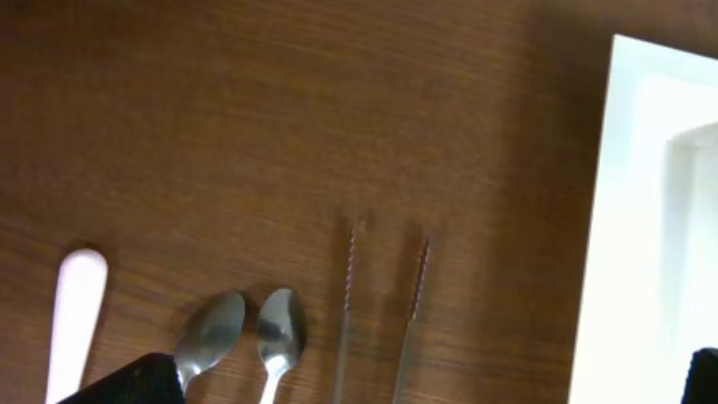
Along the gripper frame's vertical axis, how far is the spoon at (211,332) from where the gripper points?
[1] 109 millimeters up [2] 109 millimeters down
[2] 109 millimeters down
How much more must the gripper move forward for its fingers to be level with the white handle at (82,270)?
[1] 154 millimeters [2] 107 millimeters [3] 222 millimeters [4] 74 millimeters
[1] 154 millimeters
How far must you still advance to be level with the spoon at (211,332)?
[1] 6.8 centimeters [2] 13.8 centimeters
[2] 13.8 centimeters
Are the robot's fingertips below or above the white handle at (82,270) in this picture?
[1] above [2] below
[2] below
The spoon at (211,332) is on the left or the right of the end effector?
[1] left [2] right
[1] left
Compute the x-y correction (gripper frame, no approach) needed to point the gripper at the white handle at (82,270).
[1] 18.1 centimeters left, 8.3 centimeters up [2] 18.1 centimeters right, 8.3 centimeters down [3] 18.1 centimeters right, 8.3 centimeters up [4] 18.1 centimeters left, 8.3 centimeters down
[4] 18.1 centimeters left, 8.3 centimeters down
